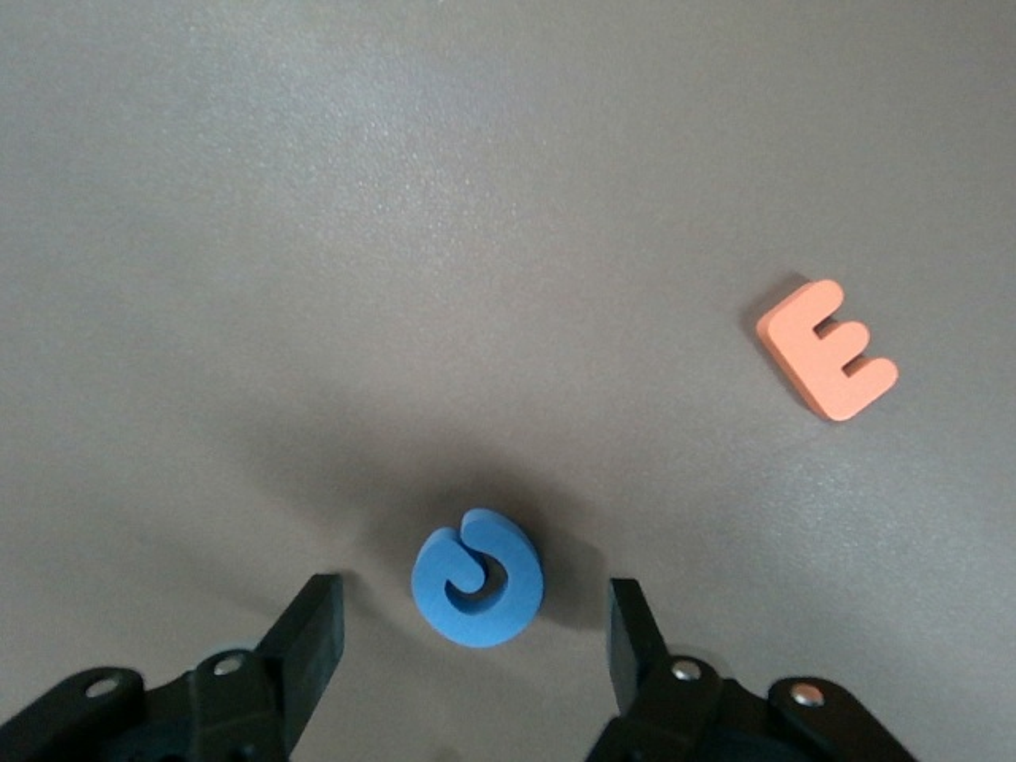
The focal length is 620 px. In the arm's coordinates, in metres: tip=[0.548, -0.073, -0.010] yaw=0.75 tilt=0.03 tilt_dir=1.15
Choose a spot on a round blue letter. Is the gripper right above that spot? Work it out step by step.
Round blue letter: at (477, 580)
Going straight down, the gripper lands at: (474, 620)
Offset right in the picture ≈ 0.002 m
Offset up in the picture ≈ 0.015 m
Picture right, in the arm's axes = (cos(yaw), sin(yaw)) = (cos(0.75), sin(0.75)) = (0.732, 0.682)
Picture up, in the arm's axes = (-sin(yaw), cos(yaw)) = (-0.682, 0.732)
Move = offset right · picture right + offset up · picture up = 0.002 · (0.732, 0.682) + 0.015 · (-0.682, 0.732) = (-0.009, 0.012) m
New position = tip + move = (0.548, -0.073) + (-0.009, 0.012) = (0.539, -0.061) m
Length of the move = √((-0.009)² + 0.012²) = 0.015 m
Lined up (within 0.02 m)? 0.015 < 0.02, so yes
